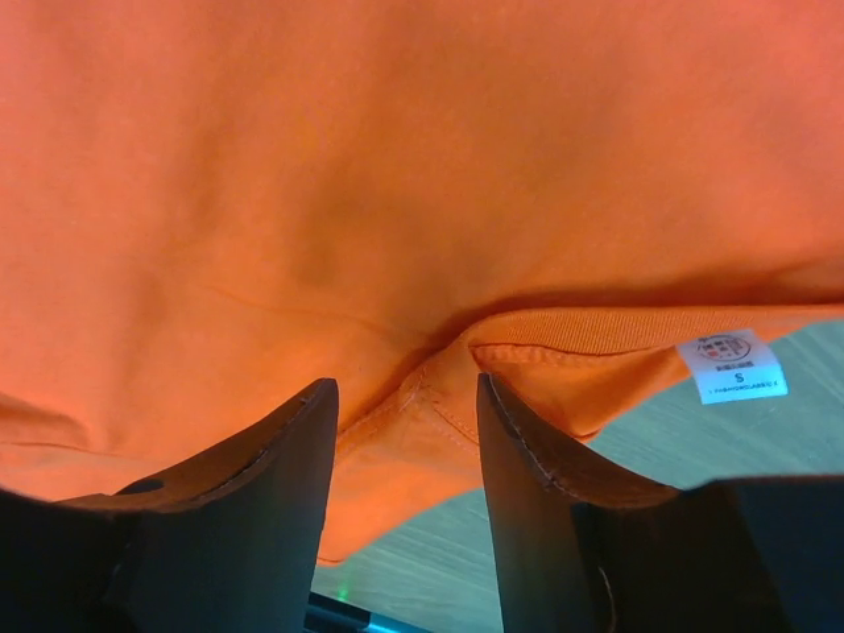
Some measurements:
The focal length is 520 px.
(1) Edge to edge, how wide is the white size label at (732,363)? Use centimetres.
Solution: 2.7 cm
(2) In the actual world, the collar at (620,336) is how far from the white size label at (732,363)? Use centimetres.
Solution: 4.0 cm
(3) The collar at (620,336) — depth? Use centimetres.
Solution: 16.8 cm
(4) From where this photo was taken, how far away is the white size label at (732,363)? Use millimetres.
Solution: 172 mm
